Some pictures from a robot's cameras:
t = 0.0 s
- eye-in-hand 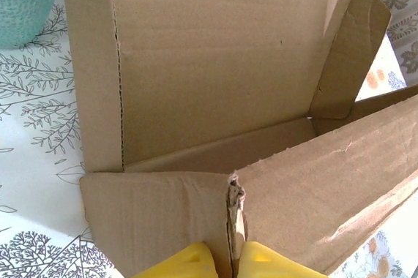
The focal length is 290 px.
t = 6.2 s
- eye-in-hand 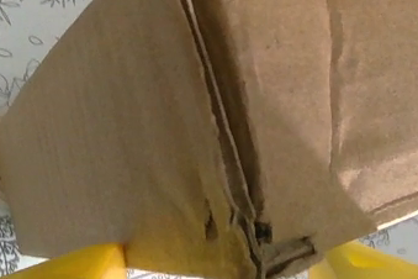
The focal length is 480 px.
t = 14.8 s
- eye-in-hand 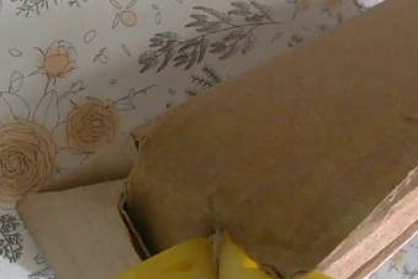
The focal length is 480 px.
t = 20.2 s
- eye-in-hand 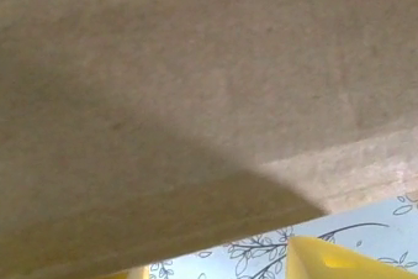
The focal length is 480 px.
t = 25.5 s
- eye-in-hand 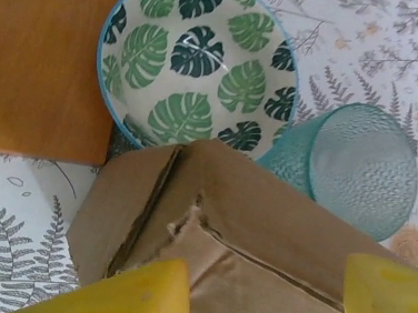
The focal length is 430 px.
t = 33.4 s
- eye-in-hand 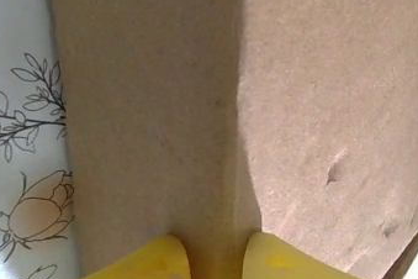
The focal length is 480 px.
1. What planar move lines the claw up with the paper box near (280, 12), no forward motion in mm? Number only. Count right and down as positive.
10, -47
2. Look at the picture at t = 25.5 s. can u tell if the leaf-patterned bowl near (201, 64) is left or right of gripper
left
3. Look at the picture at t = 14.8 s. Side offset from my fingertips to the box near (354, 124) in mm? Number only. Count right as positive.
30
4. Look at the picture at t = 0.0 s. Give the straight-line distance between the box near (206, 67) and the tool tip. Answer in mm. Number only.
157
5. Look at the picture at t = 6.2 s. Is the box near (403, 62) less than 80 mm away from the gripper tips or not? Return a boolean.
true
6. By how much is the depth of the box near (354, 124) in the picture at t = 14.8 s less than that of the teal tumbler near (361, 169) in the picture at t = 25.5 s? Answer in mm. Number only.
132
